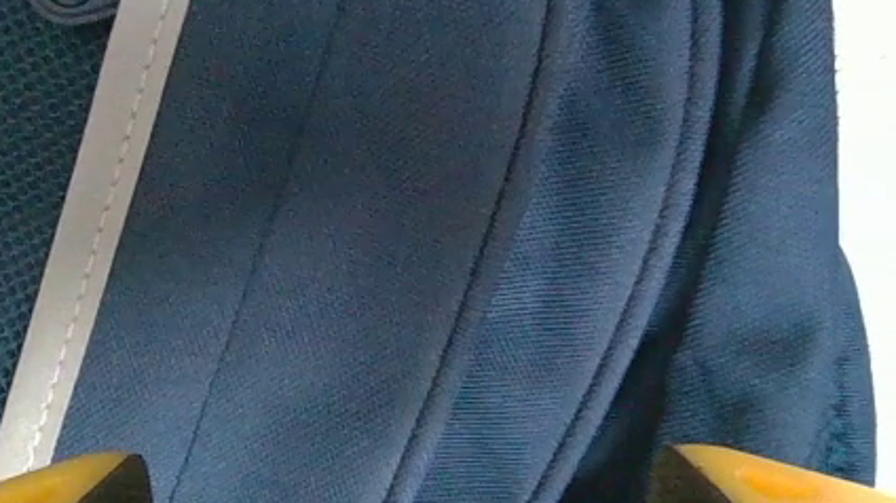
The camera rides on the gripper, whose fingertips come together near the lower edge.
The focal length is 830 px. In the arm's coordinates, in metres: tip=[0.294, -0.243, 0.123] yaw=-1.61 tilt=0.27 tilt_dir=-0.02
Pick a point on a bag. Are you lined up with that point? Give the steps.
Bag: pixel (470, 231)
Going straight down, the gripper lands at: (400, 368)
Error right in the picture ≈ 0.010 m
Error up in the picture ≈ 0.021 m
Picture right, in the arm's axes = (cos(yaw), sin(yaw)) = (cos(-1.61), sin(-1.61)) = (-0.039, -0.999)
Picture up, in the arm's axes = (-sin(yaw), cos(yaw)) = (0.999, -0.039)
Move = error right × picture right + error up × picture up = 0.010 × (-0.039, -0.999) + 0.021 × (0.999, -0.039) = (0.021, -0.011) m
New position = tip + move = (0.294, -0.243) + (0.021, -0.011) = (0.315, -0.254) m
Length of the move = √(0.021² + (-0.011)²) = 0.024 m
Lined up (within 0.02 m)? 0.024 ≥ 0.02, so no
